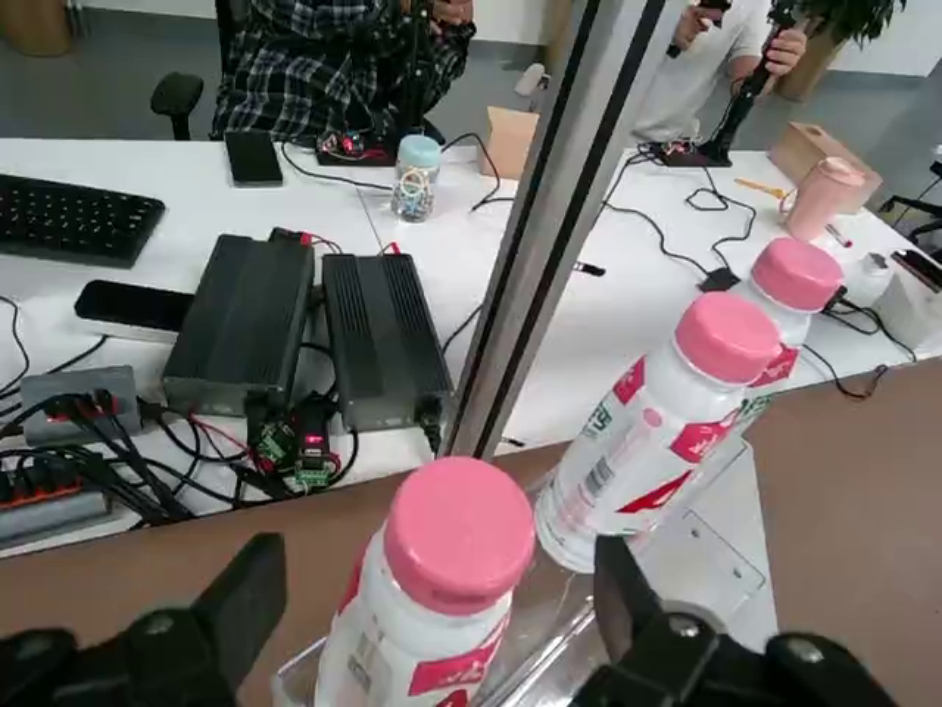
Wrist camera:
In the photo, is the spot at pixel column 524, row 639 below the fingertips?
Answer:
yes
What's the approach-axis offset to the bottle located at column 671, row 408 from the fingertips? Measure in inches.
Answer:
~4.1 inches
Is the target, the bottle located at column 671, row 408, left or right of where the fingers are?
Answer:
right
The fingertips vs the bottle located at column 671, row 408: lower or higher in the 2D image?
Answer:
lower
